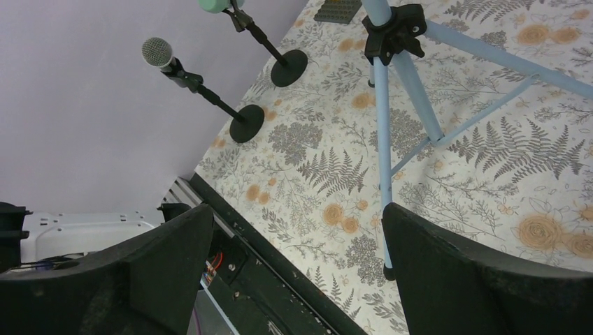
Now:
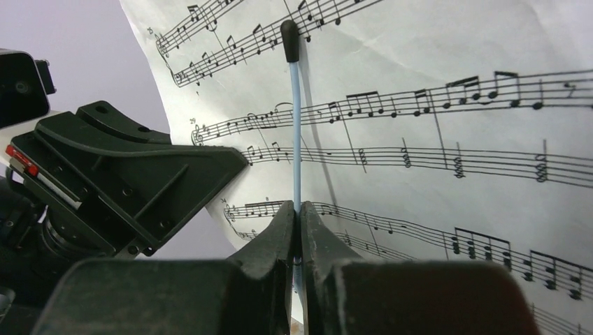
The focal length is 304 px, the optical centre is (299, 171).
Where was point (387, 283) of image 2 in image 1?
on the gripper
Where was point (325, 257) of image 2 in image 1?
on the gripper
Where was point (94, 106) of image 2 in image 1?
out of view
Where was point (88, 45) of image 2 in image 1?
out of view
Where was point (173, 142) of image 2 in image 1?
out of view
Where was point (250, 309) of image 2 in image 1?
on the gripper
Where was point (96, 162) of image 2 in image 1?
out of view
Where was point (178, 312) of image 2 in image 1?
on the gripper
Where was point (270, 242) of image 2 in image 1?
on the gripper
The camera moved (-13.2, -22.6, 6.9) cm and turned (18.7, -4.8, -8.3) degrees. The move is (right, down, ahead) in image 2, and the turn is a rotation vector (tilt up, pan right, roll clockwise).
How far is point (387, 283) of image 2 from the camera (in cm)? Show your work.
Match in image 1: it moves with the camera, so can't triangulate
Depth by eye ≈ 3.2 cm
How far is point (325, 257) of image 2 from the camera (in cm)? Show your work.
Match in image 1: it moves with the camera, so can't triangulate
Depth by eye ≈ 7.9 cm
